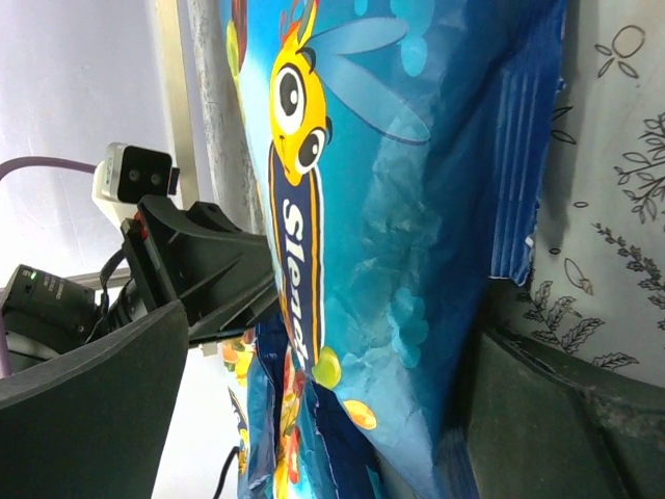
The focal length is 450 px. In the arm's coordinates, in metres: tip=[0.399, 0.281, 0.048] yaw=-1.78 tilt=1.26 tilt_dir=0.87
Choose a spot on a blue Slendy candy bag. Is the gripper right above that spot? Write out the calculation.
Blue Slendy candy bag: pixel (398, 88)
Going straight down, the gripper lands at: (427, 288)
Gap right in the picture: about 0.037 m (as if seen from straight overhead; perspective puts the point's pixel left of the landing spot)
Gap up in the picture: about 0.070 m
Picture right, in the arm's axes = (cos(yaw), sin(yaw)) = (cos(-1.78), sin(-1.78)) = (-0.208, -0.978)
Picture up, in the arm's axes = (-sin(yaw), cos(yaw)) = (0.978, -0.208)
Move = gap right * picture right + gap up * picture up = 0.037 * (-0.208, -0.978) + 0.070 * (0.978, -0.208) = (0.061, -0.051) m
Goal = tip + move = (0.399, 0.281) + (0.061, -0.051) = (0.460, 0.230) m
Length of the move = sqrt(0.061^2 + (-0.051)^2) = 0.080 m
Lined up (within 0.02 m)? 0.080 >= 0.02, so no
